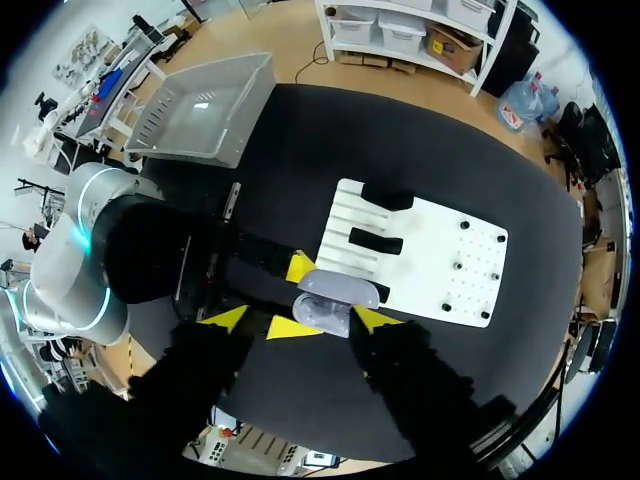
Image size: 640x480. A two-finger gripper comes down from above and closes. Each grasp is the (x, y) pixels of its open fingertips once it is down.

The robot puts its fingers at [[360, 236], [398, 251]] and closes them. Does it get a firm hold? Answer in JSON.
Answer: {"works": false, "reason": "finger_hits_object"}

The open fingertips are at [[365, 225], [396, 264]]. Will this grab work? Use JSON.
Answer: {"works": false, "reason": "slips"}

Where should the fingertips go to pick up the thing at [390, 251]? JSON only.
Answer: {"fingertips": [[369, 263], [377, 223]]}

